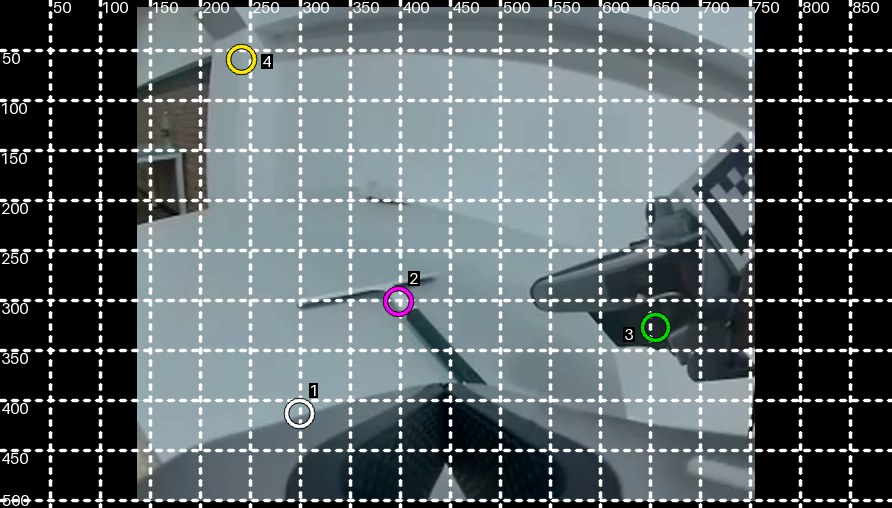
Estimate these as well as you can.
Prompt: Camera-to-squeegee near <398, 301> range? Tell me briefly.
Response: Depth: 0.378 m.

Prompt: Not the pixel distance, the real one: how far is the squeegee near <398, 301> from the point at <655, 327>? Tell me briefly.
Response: About 0.304 m.

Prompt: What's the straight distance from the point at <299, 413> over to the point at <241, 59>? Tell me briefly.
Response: My estimate is 1.640 m.

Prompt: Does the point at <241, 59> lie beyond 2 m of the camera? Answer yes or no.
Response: no

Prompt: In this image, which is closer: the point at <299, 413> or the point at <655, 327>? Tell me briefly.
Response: Closer: the point at <655, 327>

